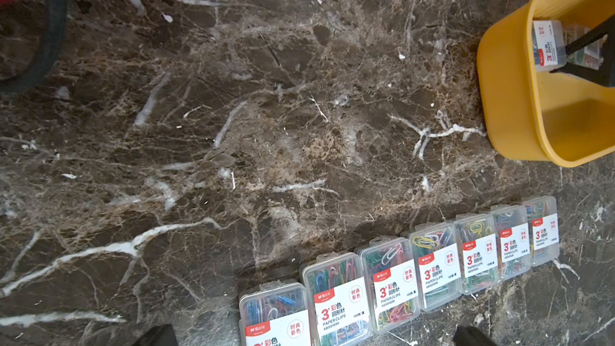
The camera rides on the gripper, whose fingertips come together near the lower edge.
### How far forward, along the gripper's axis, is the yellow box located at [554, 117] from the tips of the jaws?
29.7 centimeters

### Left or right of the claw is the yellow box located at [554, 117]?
Right

